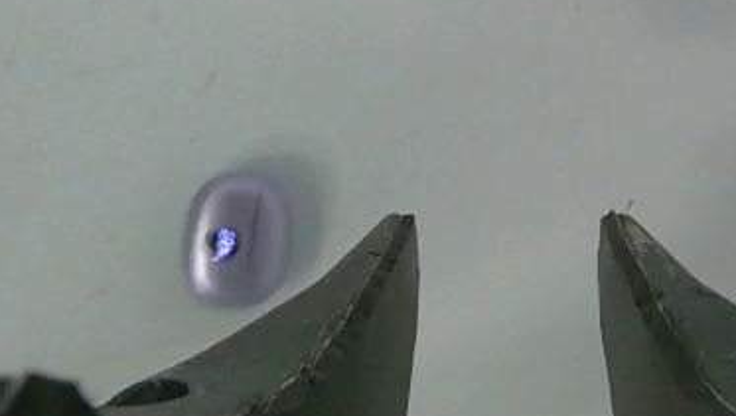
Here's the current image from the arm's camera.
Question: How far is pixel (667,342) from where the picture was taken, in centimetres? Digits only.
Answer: 8.7

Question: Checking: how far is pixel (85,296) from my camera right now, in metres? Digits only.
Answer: 0.411

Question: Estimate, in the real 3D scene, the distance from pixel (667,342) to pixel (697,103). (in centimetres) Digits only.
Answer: 47.2

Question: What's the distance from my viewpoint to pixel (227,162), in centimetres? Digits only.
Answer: 42.6

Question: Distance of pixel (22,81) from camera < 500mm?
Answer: yes

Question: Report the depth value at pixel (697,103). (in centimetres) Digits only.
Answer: 51.5

